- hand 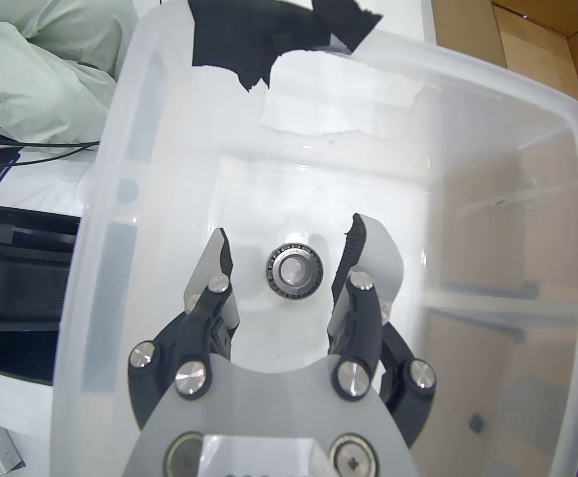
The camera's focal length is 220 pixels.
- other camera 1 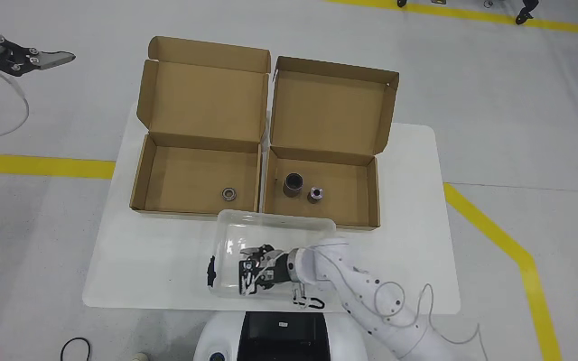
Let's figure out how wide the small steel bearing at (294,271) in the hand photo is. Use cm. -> 3.7 cm
